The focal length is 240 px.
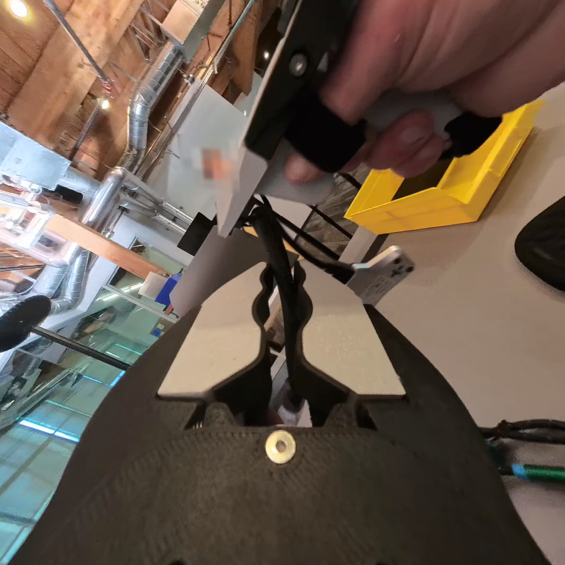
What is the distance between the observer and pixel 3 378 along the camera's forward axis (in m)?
3.230

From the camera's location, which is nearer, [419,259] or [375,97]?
[375,97]

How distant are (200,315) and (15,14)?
3275mm

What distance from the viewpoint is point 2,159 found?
62.80 inches

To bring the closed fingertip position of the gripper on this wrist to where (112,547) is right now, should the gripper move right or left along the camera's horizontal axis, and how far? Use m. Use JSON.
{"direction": "left", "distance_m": 0.027}

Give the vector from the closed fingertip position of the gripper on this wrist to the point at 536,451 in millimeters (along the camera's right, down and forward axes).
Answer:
(218, 156, 62)

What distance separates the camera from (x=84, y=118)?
3.064m

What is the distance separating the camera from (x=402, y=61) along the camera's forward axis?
0.092 m

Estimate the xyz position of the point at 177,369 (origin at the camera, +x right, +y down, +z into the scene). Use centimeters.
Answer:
(-3.1, 2.5, 6.9)

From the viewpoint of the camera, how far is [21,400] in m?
4.046

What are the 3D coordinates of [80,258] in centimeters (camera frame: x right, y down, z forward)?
(-270.8, -31.7, 317.3)

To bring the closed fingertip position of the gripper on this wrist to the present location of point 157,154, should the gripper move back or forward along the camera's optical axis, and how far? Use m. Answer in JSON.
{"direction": "forward", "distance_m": 3.838}

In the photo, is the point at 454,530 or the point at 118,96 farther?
the point at 118,96

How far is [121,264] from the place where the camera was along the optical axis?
2.584 metres

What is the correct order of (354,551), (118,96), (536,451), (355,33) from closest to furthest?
(354,551) → (355,33) → (536,451) → (118,96)

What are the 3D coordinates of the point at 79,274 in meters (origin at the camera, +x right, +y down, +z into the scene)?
(-2.773, -0.103, 3.244)

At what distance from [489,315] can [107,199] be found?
343.4 cm

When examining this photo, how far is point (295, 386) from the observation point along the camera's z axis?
0.259 ft

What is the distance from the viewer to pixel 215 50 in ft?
14.001

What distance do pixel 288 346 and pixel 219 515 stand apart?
90 millimetres

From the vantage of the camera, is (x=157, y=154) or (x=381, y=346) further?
(x=157, y=154)

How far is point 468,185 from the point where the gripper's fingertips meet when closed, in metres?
0.482

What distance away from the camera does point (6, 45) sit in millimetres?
1996

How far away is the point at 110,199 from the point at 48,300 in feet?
5.200

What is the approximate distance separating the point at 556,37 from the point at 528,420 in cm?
26.9

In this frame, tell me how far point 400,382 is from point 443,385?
0.011 metres

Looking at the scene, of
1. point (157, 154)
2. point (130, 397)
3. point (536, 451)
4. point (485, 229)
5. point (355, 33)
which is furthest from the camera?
point (157, 154)
